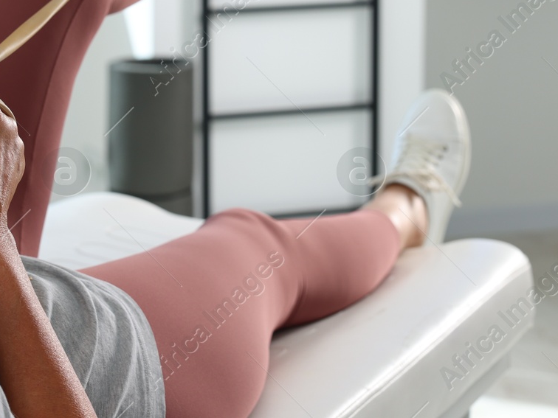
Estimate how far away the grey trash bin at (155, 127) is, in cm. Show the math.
Endpoints: (163, 58), (163, 208)
True size ≈ 32.6 cm
Size in the image = 208 - 58 = 150 px
Focal length ≈ 2680 px
Distance = focal length * true size / size in the image = 2680 * 32.6 / 150 = 582.5 cm
